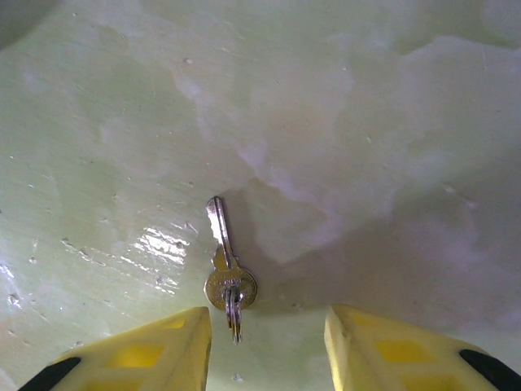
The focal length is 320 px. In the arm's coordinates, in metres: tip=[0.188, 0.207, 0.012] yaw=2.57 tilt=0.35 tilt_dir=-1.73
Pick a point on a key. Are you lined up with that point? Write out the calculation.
Key: at (230, 287)
Spot straight below the gripper: (270, 315)
Error right in the image ≈ -0.012 m
Error up in the image ≈ 0.009 m
Image right, in the arm's axes = (cos(yaw), sin(yaw)) = (cos(2.57), sin(2.57)) = (-0.841, 0.541)
Image up, in the arm's axes = (-sin(yaw), cos(yaw)) = (-0.541, -0.841)
Move = error right × image right + error up × image up = -0.012 × (-0.841, 0.541) + 0.009 × (-0.541, -0.841) = (0.005, -0.014) m
Target = tip + move = (0.188, 0.207) + (0.005, -0.014) = (0.193, 0.193) m
Length of the move = √(0.005² + (-0.014)²) = 0.015 m
Lined up (within 0.02 m)? 0.015 < 0.02, so yes
